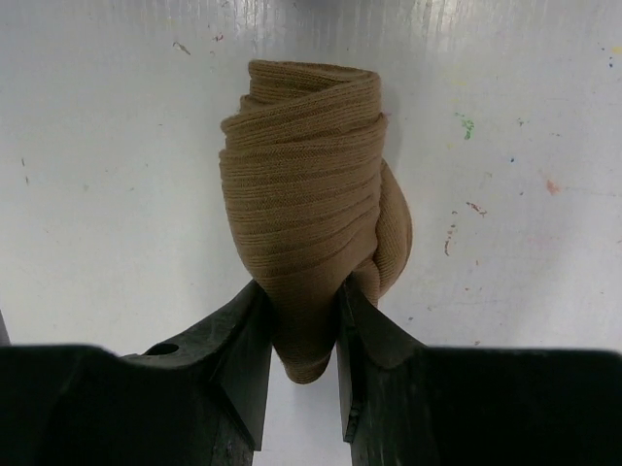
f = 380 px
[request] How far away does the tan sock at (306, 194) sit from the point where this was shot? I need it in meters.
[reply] 0.103 m.
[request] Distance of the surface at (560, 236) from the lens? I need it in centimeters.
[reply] 14.5 cm.
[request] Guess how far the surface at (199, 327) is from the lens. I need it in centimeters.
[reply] 9.0 cm.
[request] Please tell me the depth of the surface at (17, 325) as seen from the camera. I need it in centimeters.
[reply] 19.3 cm.
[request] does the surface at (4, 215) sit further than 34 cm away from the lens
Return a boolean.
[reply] False
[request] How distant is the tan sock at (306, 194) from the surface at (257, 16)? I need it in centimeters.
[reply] 7.2 cm.
